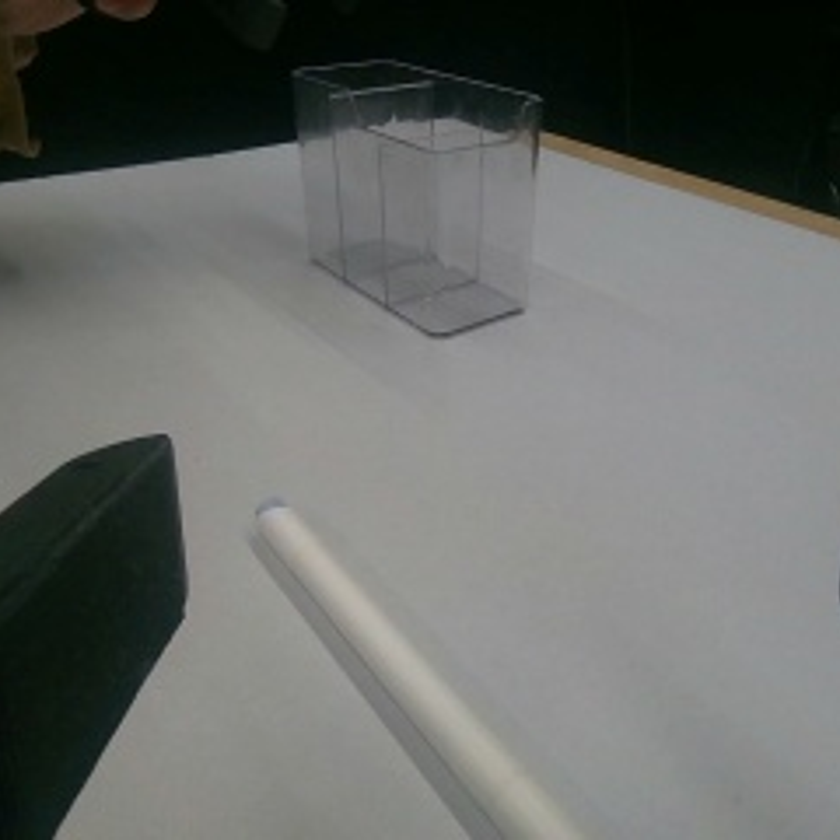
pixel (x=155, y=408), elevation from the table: 0.0 cm
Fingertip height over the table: 9.8 cm
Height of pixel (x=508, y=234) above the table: 4.5 cm
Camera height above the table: 16.5 cm
